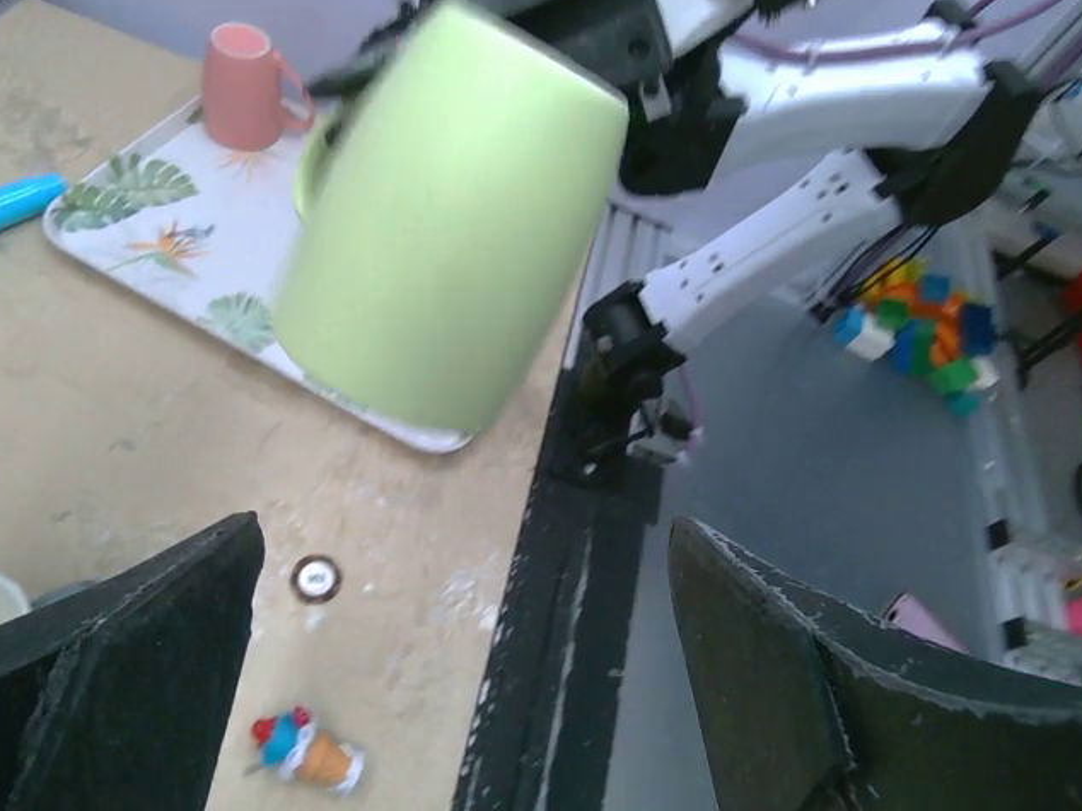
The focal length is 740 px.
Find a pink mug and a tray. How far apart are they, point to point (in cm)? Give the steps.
Pink mug: pixel (243, 106), depth: about 74.3 cm
Tray: pixel (176, 217), depth: about 71.3 cm
Difference in the image plane: about 13.2 cm
Depth difference = 74.3 - 71.3 = 3.0 cm
Straight-line distance = sqrt(difference in the image plane^2 + depth difference^2) = sqrt(13.2^2 + 3.0^2) = 13.5 cm
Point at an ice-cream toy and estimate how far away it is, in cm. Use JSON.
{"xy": [313, 760], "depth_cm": 48.2}
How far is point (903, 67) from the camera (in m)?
0.418
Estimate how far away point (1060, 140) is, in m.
0.687
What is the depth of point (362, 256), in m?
0.194
